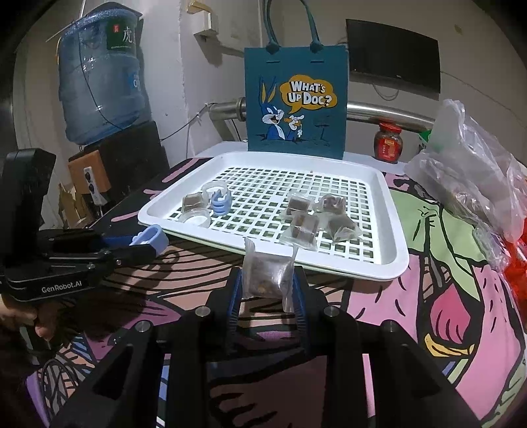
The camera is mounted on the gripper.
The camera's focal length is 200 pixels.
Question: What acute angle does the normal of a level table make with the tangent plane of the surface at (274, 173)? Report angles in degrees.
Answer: 88

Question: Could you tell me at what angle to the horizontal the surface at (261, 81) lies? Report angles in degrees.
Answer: 88

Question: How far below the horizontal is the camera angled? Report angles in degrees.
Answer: 34

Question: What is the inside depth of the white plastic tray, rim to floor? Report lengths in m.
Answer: 0.027

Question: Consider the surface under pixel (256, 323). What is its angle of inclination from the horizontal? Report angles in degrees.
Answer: 0

